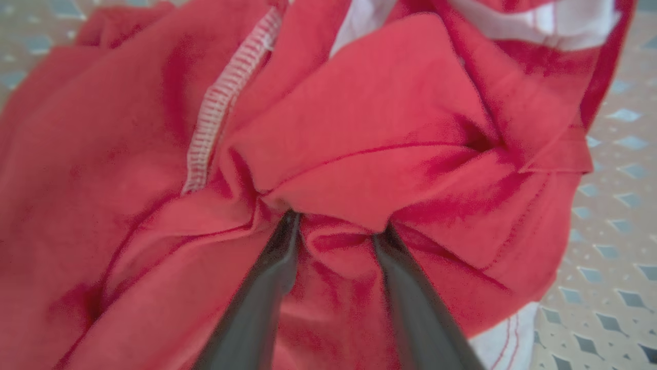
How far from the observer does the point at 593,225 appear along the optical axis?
0.099 m

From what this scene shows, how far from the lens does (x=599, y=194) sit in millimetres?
96

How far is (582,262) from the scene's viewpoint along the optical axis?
0.102 metres

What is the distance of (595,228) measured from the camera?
0.099 meters

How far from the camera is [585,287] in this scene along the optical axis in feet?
0.327

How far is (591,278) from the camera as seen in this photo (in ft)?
0.323

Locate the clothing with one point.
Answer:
[360,128]
